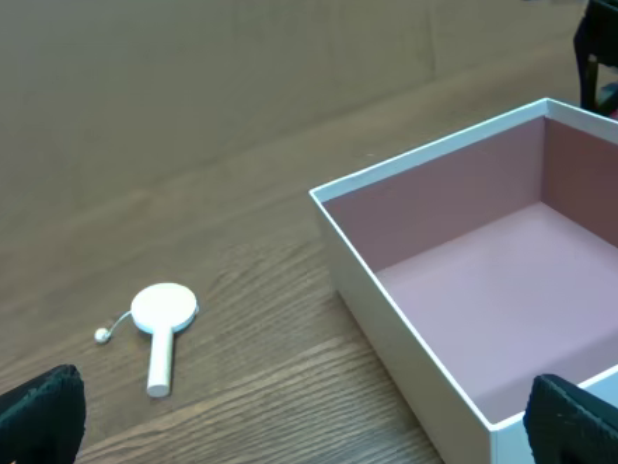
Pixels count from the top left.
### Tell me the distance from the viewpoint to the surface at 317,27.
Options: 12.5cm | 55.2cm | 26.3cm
55.2cm

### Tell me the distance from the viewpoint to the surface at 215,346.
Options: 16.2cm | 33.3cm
33.3cm

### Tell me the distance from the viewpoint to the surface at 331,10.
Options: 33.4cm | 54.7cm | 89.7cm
54.7cm

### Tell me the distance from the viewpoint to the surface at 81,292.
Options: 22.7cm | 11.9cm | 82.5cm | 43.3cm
43.3cm

